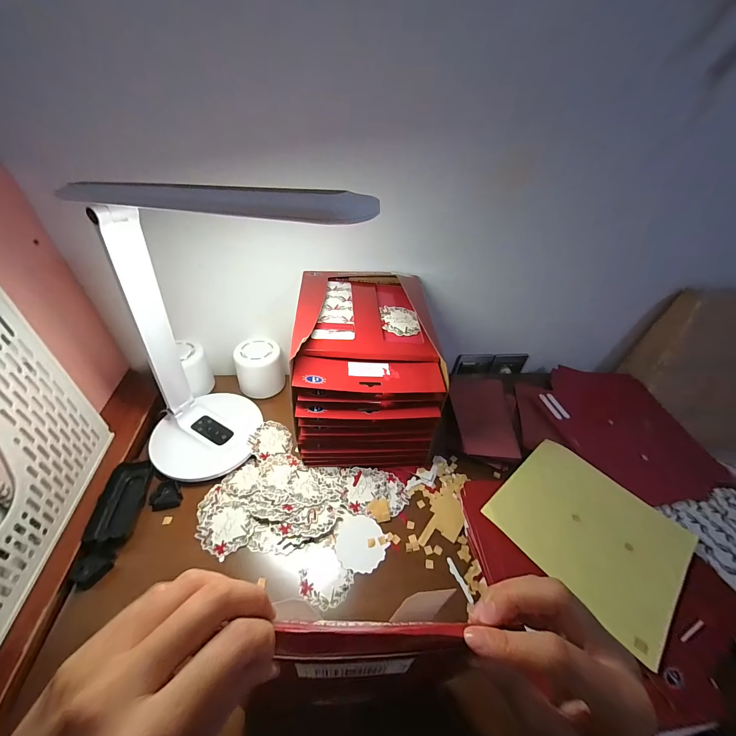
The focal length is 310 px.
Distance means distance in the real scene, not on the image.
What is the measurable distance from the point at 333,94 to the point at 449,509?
3.055 feet

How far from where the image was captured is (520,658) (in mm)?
156

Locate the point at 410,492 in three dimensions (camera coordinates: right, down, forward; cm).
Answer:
(6.7, 19.6, 48.7)

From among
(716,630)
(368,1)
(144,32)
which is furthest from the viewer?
(368,1)

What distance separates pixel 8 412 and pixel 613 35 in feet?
3.160

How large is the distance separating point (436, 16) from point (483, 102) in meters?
0.189

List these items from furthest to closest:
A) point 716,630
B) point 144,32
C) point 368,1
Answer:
point 368,1
point 144,32
point 716,630

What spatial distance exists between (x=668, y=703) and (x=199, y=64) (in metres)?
1.212

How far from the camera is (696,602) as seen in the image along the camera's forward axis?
39.0 cm

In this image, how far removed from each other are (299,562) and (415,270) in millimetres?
770

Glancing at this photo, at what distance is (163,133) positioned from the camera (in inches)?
24.73

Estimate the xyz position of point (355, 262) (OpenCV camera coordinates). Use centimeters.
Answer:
(-3.7, -31.9, 93.2)

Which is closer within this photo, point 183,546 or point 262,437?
point 183,546

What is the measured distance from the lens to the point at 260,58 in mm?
674

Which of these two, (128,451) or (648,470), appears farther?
(648,470)

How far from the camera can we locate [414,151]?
0.775 meters

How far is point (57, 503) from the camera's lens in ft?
1.259

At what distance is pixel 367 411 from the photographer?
0.418 meters

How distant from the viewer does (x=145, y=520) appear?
42.2 cm

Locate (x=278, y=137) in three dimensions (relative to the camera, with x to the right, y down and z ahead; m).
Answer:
(-0.224, -0.580, 0.777)

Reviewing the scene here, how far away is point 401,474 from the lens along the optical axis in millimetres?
504

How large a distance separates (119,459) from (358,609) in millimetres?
408
